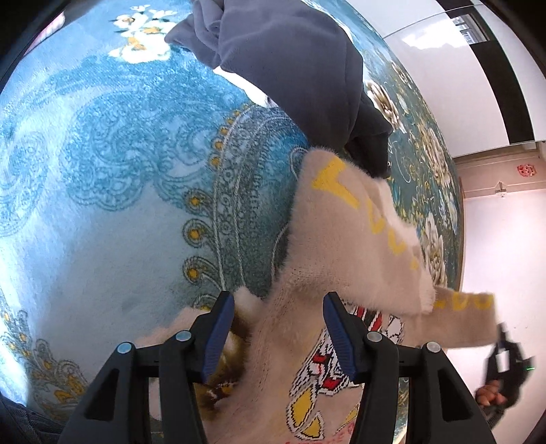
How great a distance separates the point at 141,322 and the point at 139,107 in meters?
0.180

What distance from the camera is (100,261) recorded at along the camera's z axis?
4.37 inches

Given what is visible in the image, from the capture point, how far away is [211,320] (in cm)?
8.7

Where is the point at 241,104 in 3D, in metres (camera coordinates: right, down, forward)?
(-0.035, -0.140, 0.183)

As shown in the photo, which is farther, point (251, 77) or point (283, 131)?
point (283, 131)

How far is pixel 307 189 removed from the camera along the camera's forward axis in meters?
0.174

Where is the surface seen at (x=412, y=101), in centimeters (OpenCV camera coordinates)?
(53.1, -53.5, 54.9)

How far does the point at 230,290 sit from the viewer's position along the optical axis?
0.536ft

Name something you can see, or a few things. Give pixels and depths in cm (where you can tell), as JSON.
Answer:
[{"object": "fuzzy beige sweater", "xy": [345, 246], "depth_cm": 18.0}, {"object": "grey garment", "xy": [293, 58]}, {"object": "carpet", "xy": [102, 205], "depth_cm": 11.4}]

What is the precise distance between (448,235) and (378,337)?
2.431ft

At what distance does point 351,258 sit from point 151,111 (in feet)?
0.745

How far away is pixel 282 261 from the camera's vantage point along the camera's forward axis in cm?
19.3

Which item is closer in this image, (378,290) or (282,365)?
(282,365)

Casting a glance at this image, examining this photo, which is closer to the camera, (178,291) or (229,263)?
(178,291)

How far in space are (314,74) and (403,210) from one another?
0.983 feet

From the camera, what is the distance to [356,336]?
76 mm

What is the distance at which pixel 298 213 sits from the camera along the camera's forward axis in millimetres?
173

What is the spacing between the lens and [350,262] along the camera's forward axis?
18.3 centimetres
